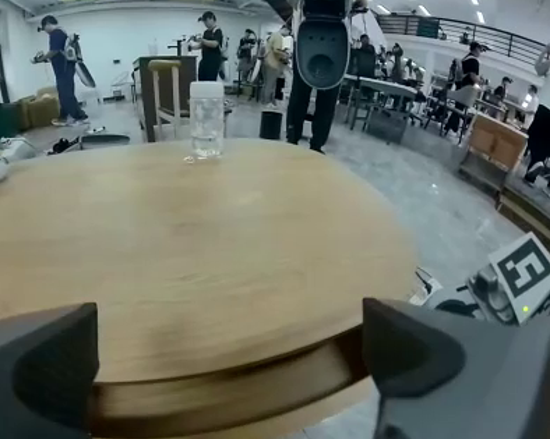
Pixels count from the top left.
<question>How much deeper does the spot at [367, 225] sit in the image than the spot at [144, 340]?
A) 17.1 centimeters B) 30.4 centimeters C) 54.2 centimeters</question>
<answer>A)</answer>
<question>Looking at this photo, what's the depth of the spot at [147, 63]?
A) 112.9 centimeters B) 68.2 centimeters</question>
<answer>A)</answer>
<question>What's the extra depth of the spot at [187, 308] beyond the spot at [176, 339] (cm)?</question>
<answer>2.2 centimeters</answer>
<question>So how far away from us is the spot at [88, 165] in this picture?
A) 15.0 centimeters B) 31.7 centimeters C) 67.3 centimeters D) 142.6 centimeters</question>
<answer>B)</answer>
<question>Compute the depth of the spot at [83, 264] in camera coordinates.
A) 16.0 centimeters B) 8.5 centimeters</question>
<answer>A)</answer>
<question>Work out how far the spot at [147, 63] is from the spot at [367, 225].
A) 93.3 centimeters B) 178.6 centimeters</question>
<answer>B)</answer>
